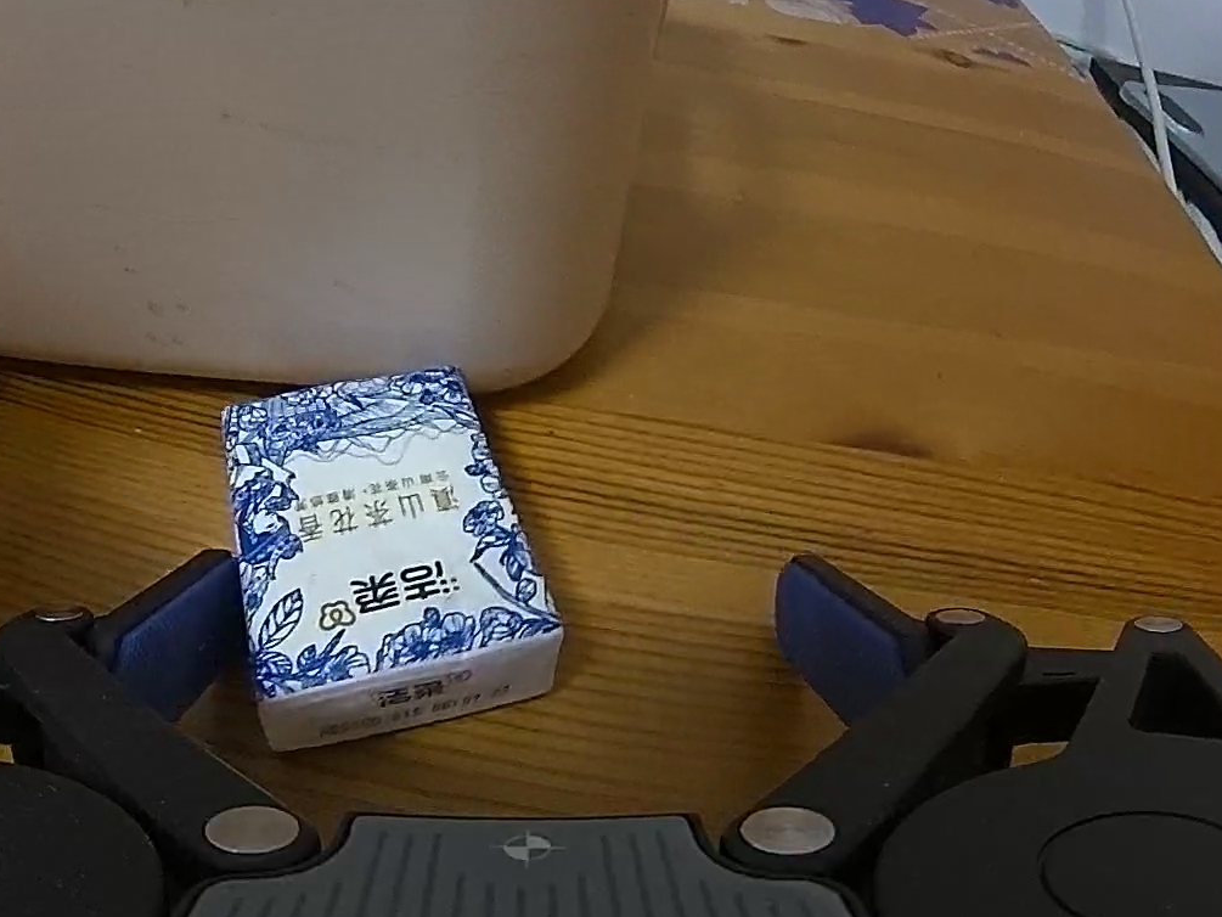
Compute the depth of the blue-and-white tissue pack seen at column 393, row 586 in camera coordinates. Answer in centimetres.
Looks like 13.0 centimetres.
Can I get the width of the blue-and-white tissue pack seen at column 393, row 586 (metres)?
0.043 metres wide.
